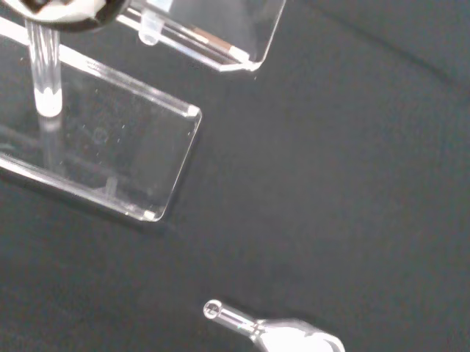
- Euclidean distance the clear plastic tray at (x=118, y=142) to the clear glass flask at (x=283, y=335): 18.2 centimetres.
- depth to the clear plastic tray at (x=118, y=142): 32.7 centimetres.
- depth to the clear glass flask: 32.0 centimetres.
